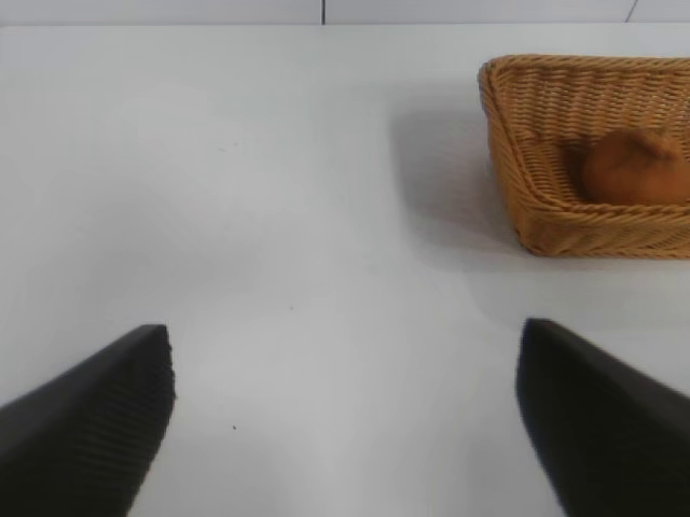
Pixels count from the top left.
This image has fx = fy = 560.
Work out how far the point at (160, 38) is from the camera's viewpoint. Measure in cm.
About 63.3 cm
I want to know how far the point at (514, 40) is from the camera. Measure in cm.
About 67.0 cm
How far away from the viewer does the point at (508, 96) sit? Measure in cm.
About 51.5 cm
